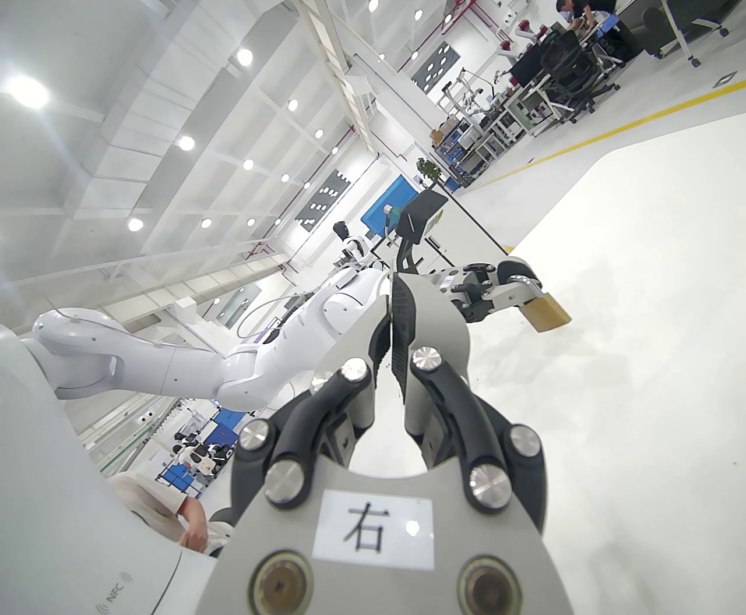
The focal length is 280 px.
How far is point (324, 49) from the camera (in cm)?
388.1
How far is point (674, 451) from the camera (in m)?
0.153
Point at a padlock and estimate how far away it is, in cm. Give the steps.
Pixel: (545, 313)
Opposite edges: (532, 326), (558, 303)
Apparent span = √((558 - 532)² + (326 - 303)²) = 35 px
Actual span ≈ 3.6 cm
Depth = focal length · actual span / apparent span = 280 · 3.6 / 35 = 28.8 cm
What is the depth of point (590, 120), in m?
3.114
